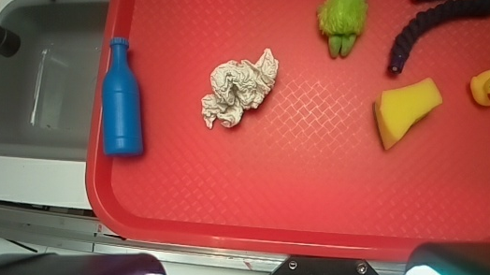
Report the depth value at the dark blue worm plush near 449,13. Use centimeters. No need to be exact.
~28 cm
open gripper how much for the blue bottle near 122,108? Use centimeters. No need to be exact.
~3 cm
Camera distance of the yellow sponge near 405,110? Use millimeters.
~262 mm
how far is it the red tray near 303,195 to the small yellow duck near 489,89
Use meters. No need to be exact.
~0.19 m
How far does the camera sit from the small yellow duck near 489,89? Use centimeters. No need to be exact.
~27 cm
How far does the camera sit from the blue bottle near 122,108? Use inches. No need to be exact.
~11 in
